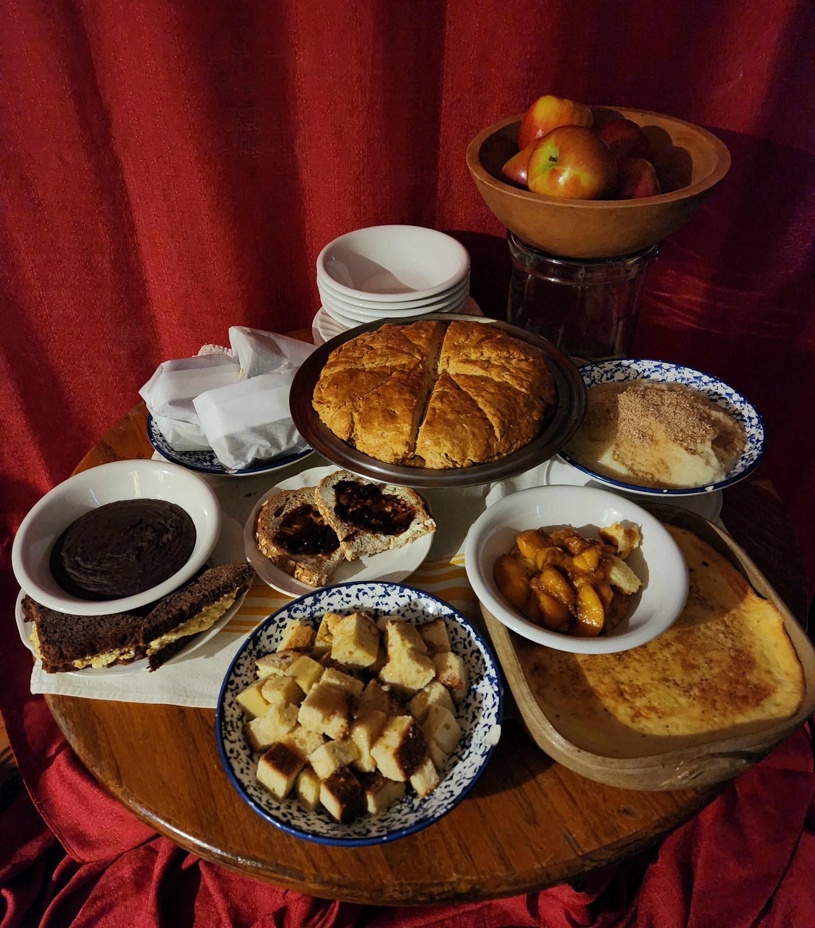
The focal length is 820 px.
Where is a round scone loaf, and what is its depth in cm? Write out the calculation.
Position in the image: (435, 394)
Endpoints: (314, 394), (554, 394)
Apparent span = 554 - 314 = 240 px
Actual span ≈ 20.3 cm
Depth = focal length * actual span / apparent span = 820 * 20.3 / 240 = 69.4 cm
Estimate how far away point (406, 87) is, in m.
0.858
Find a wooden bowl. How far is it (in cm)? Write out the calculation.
Position in the image: (603, 217)
Endpoints: (484, 200), (723, 176)
Apparent span = sqrt((723 - 484)^2 + (200 - 176)^2) = 240 px
Actual span ≈ 21.8 cm
Depth = focal length * actual span / apparent span = 820 * 21.8 / 240 = 74.5 cm
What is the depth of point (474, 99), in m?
0.865
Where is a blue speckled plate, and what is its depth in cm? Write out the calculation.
Position in the image: (410, 806)
Endpoints: (226, 769), (496, 669)
Apparent span = sqrt((496 - 226)^2 + (769 - 669)^2) = 288 px
Actual span ≈ 20.2 cm
Depth = focal length * actual span / apparent span = 820 * 20.2 / 288 = 57.5 cm
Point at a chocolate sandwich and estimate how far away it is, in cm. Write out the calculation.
Position in the image: (135, 626)
Endpoints: (35, 651), (250, 583)
Apparent span = sqrt((250 - 35)^2 + (651 - 583)^2) = 225 px
Actual span ≈ 17.1 cm
Depth = focal length * actual span / apparent span = 820 * 17.1 / 225 = 62.3 cm
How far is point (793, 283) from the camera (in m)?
0.981
